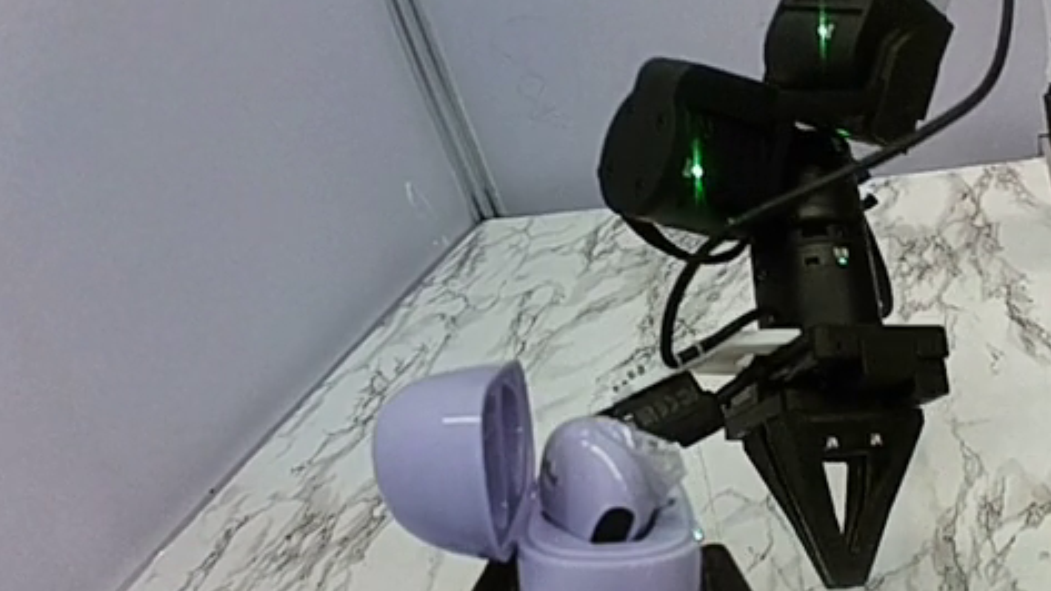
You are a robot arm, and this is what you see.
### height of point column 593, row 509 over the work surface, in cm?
30.0 centimetres

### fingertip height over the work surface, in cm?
28.0 centimetres

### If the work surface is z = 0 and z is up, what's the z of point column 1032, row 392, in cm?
0.0 centimetres

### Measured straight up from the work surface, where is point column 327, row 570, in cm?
0.0 centimetres

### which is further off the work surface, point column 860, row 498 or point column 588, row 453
point column 588, row 453

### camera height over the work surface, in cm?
36.1 centimetres

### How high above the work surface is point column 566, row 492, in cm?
30.1 centimetres

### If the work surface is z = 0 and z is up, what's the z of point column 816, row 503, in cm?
12.6 centimetres

